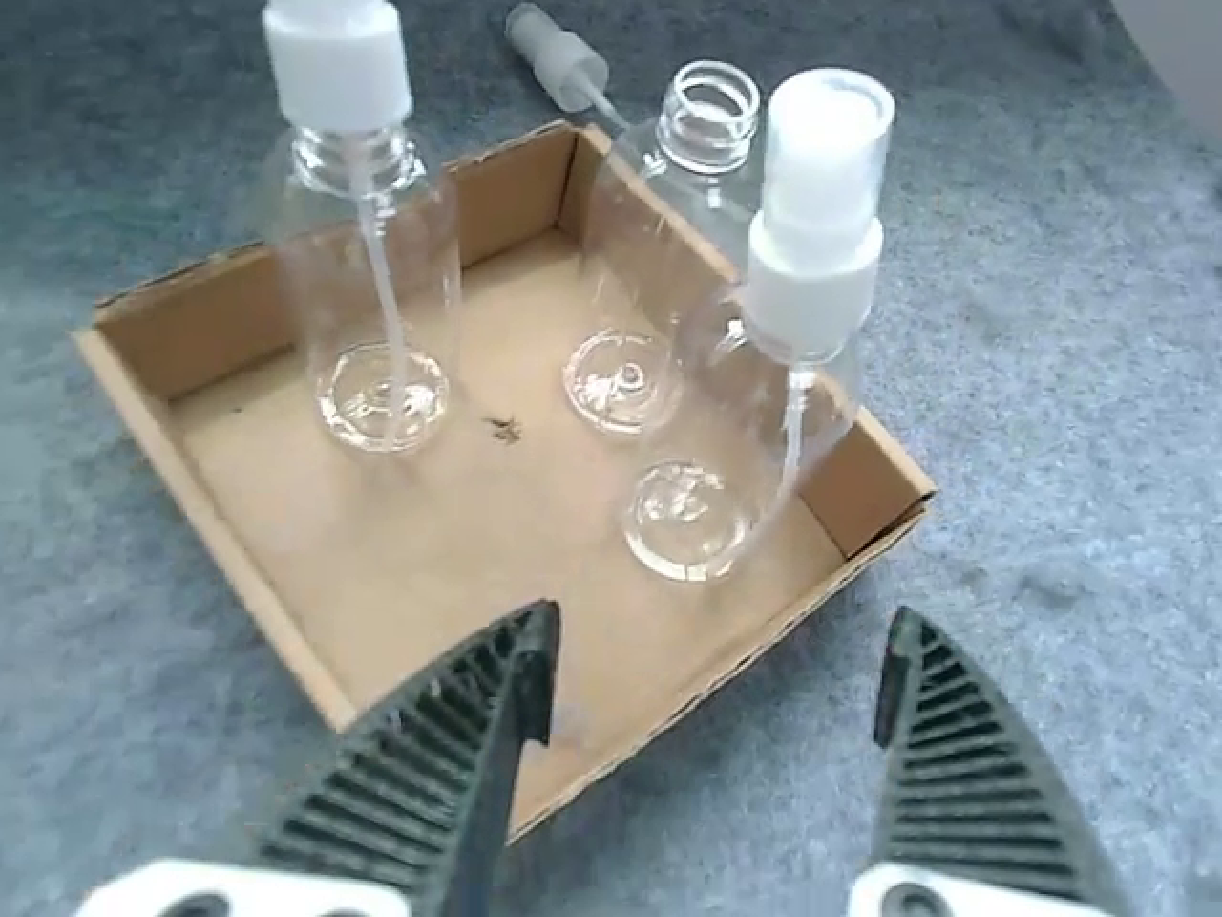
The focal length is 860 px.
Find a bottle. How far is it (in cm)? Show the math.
Pixel: (363, 211)
Endpoints: (266, 226), (457, 226)
Size in pixels = 457 - 266 = 191 px
Physical size ≈ 3.9 cm
Distance from the camera = focal length * physical size / size in pixels = 860 * 3.9 / 191 = 17.6 cm
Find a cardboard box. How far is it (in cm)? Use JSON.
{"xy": [367, 564], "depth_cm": 23.0}
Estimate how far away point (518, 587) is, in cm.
23.5
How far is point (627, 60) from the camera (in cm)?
34.5
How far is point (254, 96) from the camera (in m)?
0.300
